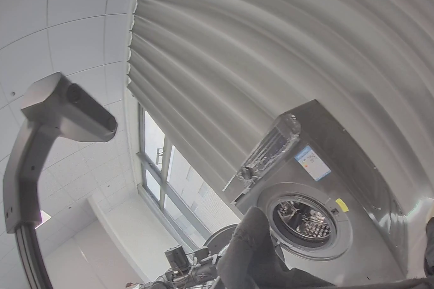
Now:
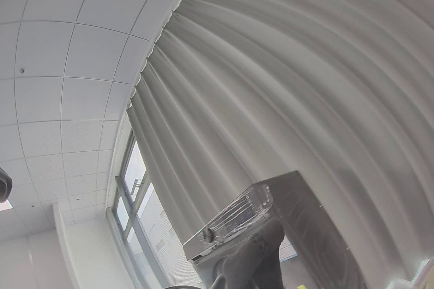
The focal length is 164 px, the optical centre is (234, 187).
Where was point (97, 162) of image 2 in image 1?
[115, 145]
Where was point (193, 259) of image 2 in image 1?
[236, 200]
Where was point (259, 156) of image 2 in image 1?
[275, 93]
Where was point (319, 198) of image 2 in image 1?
[341, 123]
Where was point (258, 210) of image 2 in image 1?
[289, 137]
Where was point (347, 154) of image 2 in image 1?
[362, 76]
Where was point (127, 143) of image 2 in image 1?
[138, 118]
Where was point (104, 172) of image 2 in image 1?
[124, 153]
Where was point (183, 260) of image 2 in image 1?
[222, 209]
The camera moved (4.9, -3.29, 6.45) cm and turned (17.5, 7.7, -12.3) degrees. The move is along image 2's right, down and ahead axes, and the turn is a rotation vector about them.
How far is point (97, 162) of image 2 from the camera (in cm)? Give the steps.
Same point in image 1: (115, 145)
Lens distortion: too large to triangulate
Depth by eye ~ 232.0 cm
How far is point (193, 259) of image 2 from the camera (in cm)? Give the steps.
Same point in image 1: (236, 200)
Lens distortion: too large to triangulate
Depth by eye ~ 75.4 cm
